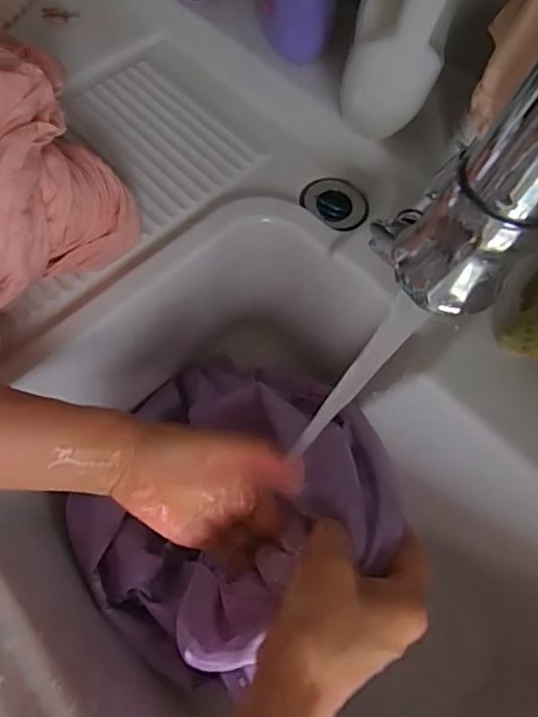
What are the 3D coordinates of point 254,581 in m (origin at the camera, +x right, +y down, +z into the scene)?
(-0.015, 0.138, 0.400)

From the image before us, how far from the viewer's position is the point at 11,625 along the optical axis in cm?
35.8

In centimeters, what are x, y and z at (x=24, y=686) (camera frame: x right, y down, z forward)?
(-14.6, 18.3, 34.4)

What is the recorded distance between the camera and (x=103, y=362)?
1.531 ft

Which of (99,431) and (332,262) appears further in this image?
(332,262)

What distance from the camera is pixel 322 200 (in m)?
0.524

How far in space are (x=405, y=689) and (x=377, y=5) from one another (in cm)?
58.8

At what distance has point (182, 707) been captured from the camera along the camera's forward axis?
1.613ft

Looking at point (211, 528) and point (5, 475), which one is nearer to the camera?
point (5, 475)

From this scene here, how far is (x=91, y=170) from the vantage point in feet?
1.343

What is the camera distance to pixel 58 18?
21.63 inches

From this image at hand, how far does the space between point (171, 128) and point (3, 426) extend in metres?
0.349

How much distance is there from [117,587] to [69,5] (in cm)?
62.0

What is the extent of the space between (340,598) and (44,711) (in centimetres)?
18.4

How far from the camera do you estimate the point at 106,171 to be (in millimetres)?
420

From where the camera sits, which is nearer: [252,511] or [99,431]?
[99,431]

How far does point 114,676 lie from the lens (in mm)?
461

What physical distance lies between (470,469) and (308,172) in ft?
0.974

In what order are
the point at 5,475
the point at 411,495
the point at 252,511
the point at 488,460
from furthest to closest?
1. the point at 411,495
2. the point at 488,460
3. the point at 252,511
4. the point at 5,475

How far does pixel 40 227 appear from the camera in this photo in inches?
14.19

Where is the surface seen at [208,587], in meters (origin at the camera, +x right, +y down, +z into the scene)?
(-0.048, 0.150, 0.417)

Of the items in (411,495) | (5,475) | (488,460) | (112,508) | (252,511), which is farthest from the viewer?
(411,495)

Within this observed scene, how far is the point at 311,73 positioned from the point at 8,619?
1.711 feet
